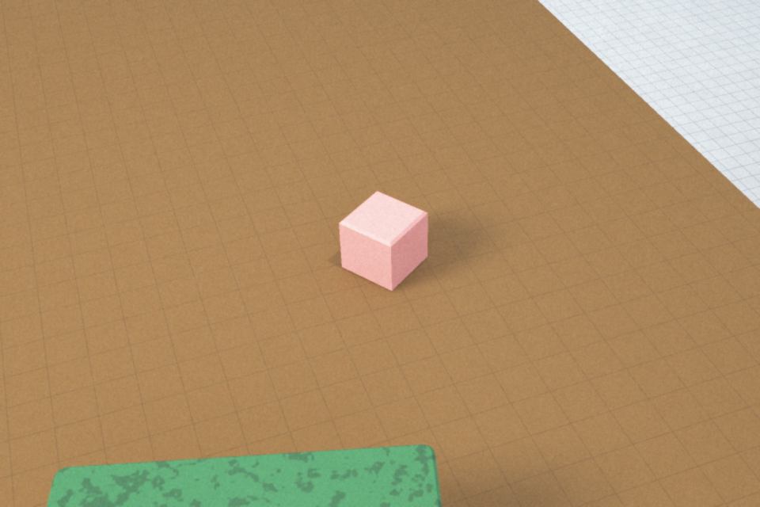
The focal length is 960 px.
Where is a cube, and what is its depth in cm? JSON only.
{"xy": [384, 240], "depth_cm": 35.2}
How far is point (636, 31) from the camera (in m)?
2.396
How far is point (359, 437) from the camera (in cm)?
31.4
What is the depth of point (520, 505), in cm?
29.3
